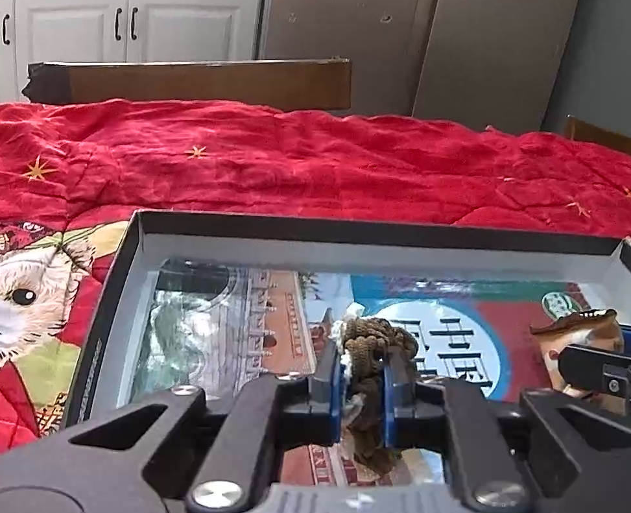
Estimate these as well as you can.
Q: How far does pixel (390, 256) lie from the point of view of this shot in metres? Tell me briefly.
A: About 0.27 metres.
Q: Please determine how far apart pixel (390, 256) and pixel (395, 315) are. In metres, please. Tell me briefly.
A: About 0.04 metres apart.
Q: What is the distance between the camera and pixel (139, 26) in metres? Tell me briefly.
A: 1.40 metres from the camera.
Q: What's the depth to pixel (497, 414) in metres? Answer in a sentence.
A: That's 0.09 metres.
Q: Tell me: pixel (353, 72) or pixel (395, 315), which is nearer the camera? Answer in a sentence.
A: Pixel (395, 315) is in front.
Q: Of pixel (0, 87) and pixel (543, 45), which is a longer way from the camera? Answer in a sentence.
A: Pixel (0, 87) is the more distant one.
